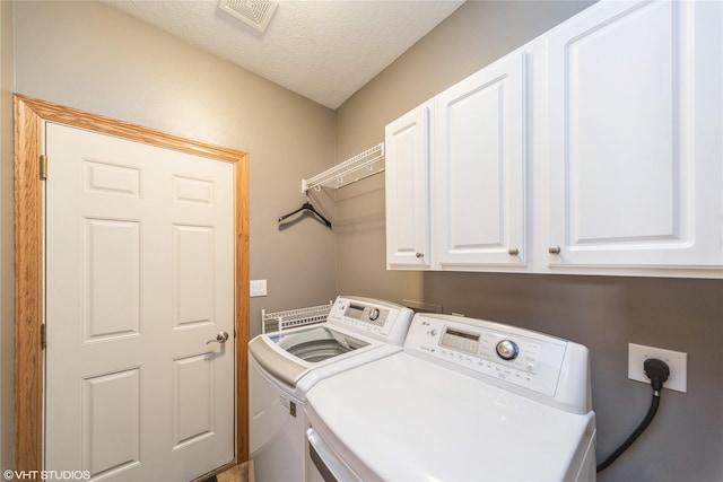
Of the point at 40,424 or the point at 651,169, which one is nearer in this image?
the point at 651,169

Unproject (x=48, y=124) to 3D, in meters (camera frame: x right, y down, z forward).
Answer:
(-1.53, -0.57, 1.28)

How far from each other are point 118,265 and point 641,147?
2216 mm

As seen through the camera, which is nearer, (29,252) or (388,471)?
(388,471)

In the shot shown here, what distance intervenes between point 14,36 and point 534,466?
2498 millimetres

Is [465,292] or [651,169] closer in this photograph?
[651,169]

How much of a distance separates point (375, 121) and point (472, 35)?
0.79 m

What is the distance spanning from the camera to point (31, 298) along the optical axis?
1213mm

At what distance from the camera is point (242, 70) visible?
188cm

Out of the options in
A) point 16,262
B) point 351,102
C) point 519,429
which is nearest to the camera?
point 519,429

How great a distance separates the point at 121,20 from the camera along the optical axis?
146 centimetres

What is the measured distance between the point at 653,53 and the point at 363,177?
4.68 feet

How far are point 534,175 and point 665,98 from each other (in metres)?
0.31

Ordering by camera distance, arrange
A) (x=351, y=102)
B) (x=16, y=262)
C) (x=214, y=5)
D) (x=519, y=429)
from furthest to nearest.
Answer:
(x=351, y=102)
(x=214, y=5)
(x=16, y=262)
(x=519, y=429)

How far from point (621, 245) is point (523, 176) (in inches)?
13.0

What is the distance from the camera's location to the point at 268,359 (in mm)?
1106

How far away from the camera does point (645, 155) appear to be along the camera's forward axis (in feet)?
2.16

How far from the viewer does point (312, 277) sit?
2199 mm

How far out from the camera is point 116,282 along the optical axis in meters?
1.43

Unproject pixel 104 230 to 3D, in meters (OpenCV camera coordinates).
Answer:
(-1.37, -0.05, 1.40)

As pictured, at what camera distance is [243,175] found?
1844mm

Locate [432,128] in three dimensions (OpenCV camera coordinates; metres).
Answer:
(0.32, -0.51, 1.18)

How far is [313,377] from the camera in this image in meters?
0.92
